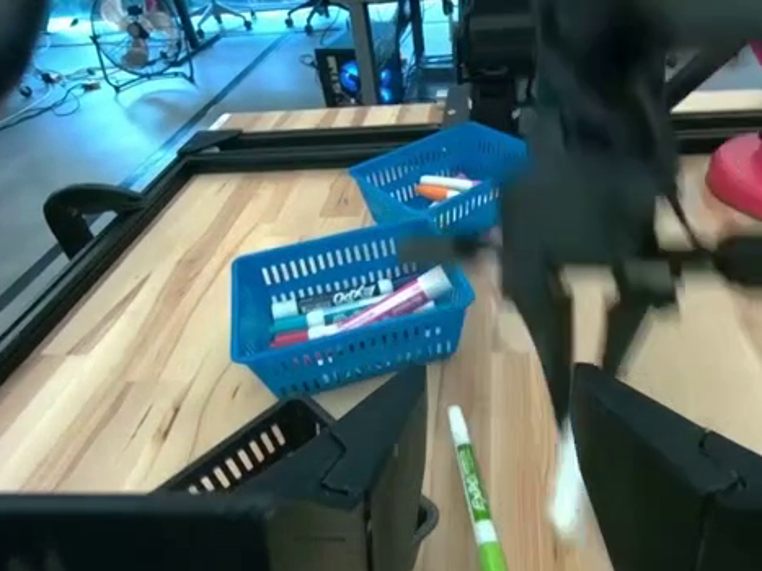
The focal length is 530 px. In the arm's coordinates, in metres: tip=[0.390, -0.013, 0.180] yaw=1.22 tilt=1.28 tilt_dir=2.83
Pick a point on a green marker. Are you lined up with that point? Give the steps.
Green marker: at (491, 555)
Spot straight below the gripper: below the picture
Offset right in the picture ≈ -0.013 m
Offset up in the picture ≈ 0.055 m
Picture right, in the arm's axes = (cos(yaw), sin(yaw)) = (cos(1.22), sin(1.22)) = (0.344, 0.939)
Picture up, in the arm's axes = (-sin(yaw), cos(yaw)) = (-0.939, 0.344)
Move = offset right · picture right + offset up · picture up = -0.013 · (0.344, 0.939) + 0.055 · (-0.939, 0.344) = (-0.056, 0.007) m
New position = tip + move = (0.390, -0.013) + (-0.056, 0.007) = (0.334, -0.006) m
Distance to move = √((-0.056)² + 0.007²) = 0.056 m
Lined up (within 0.02 m)? 0.056 ≥ 0.02, so no
